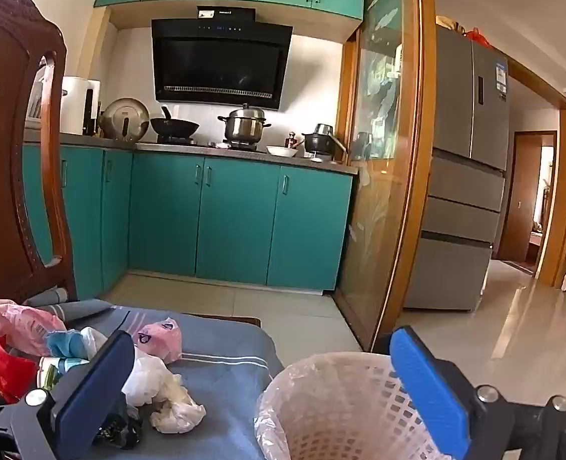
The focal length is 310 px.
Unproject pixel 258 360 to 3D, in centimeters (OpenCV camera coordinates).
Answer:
(-3.6, 19.8, 43.9)

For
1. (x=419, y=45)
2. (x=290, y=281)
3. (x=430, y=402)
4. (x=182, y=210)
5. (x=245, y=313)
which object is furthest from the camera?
(x=290, y=281)

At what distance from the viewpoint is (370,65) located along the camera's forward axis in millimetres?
1642

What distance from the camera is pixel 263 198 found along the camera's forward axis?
67.15 inches

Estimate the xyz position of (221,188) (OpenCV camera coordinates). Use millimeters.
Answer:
(-335, -228, 1671)

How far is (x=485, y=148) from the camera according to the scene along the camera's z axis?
160.2cm

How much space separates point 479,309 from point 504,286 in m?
1.028

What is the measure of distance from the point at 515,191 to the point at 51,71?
505.3 cm

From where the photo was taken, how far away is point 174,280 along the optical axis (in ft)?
5.761

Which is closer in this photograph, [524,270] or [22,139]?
[22,139]

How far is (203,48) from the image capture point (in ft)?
5.584

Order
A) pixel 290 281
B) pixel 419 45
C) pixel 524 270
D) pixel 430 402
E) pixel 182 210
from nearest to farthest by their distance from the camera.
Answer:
pixel 430 402
pixel 419 45
pixel 182 210
pixel 290 281
pixel 524 270

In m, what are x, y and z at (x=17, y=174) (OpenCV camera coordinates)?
(-0.426, -0.097, 0.354)

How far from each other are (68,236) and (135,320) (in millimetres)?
227

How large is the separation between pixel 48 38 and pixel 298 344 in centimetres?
138.0

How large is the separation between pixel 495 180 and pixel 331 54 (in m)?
1.490

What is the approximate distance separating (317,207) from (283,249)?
1.010 feet

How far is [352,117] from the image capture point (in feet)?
6.362

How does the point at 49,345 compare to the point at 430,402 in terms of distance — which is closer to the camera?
the point at 430,402

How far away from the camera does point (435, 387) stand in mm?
76

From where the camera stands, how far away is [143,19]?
67.24 inches

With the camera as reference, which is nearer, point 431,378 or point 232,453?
point 431,378

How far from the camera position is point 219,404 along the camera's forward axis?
331mm
